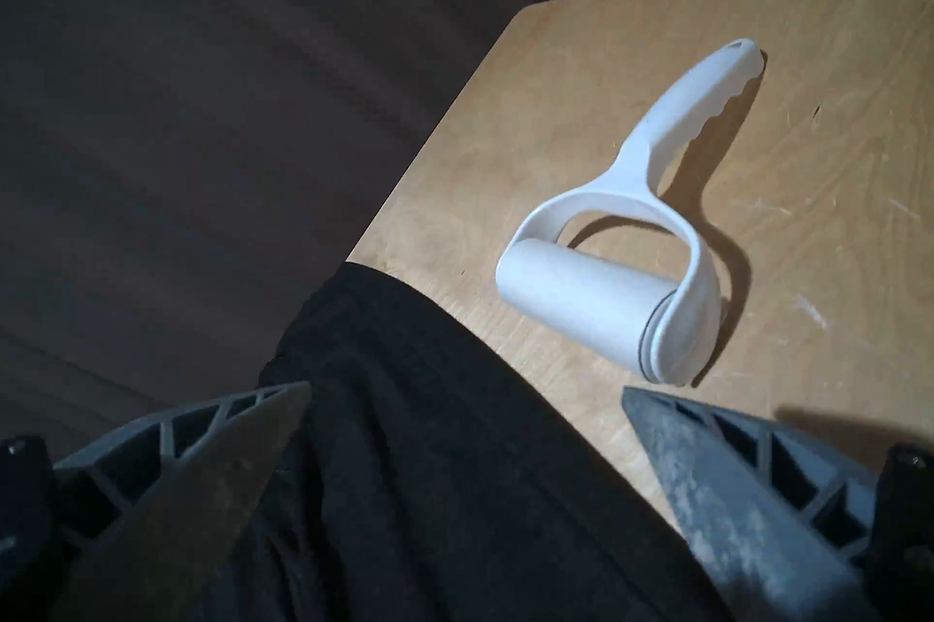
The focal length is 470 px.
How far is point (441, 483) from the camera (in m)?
0.252
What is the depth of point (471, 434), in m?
0.254
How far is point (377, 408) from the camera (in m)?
0.337
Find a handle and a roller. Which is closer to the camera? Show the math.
Handle: pixel (715, 79), depth: about 22.3 cm
Roller: pixel (654, 326), depth: about 17.3 cm
Compare the depths: 17.3 < 22.3
Closer: roller
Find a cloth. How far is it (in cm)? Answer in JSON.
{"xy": [444, 569], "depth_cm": 22.7}
